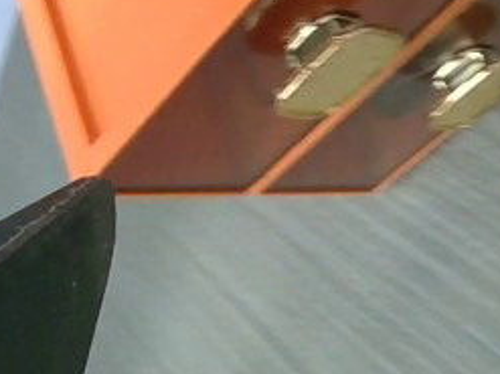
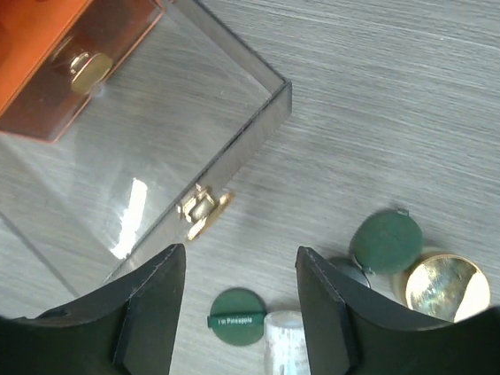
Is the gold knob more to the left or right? left
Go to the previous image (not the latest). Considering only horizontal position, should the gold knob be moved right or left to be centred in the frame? left
